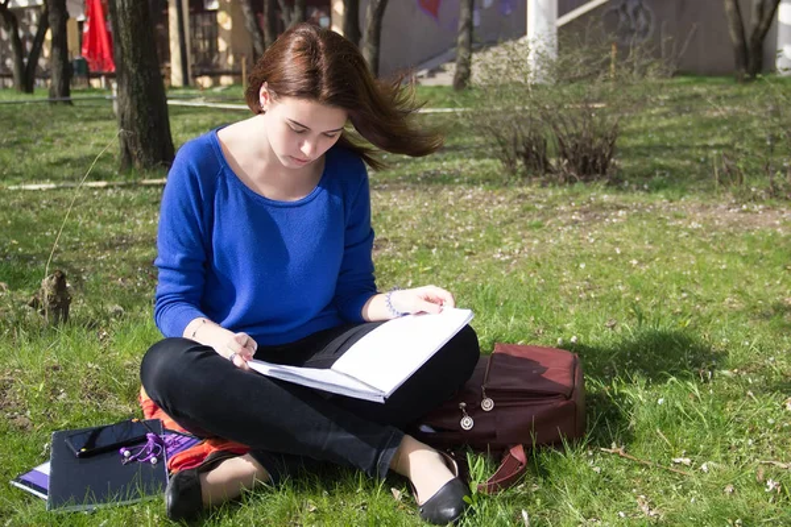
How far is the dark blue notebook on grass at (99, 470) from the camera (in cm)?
279.7
